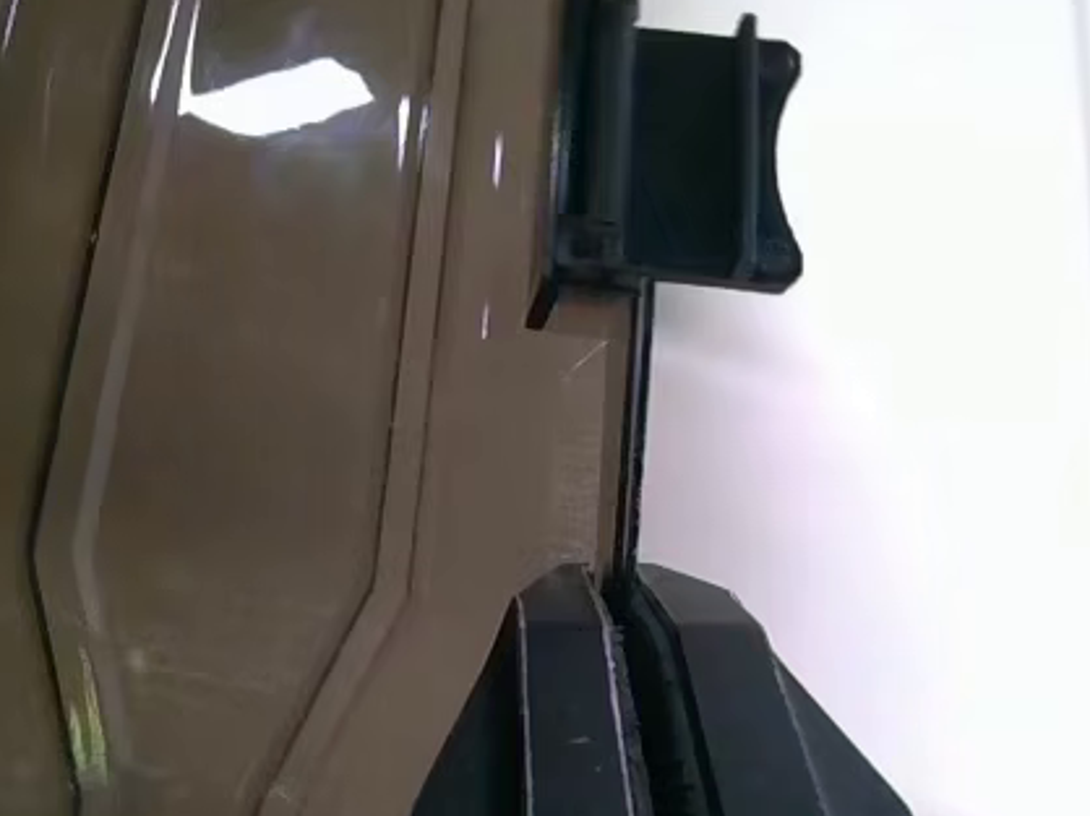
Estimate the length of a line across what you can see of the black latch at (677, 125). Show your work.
True size ≈ 2.5 cm
Edges: (554, 125), (775, 125)
Apparent size = 775 − 554 = 221 px
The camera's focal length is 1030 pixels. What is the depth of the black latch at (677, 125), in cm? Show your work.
Distance from the camera = focal length × true size / apparent size = 1030 × 2.5 / 221 = 11.7 cm
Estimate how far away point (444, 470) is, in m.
0.124
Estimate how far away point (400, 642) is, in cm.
12.0
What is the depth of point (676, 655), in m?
0.073
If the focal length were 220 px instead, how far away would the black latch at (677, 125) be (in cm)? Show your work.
Distance from the camera = focal length × true size / apparent size = 220 × 2.5 / 221 = 2.5 cm
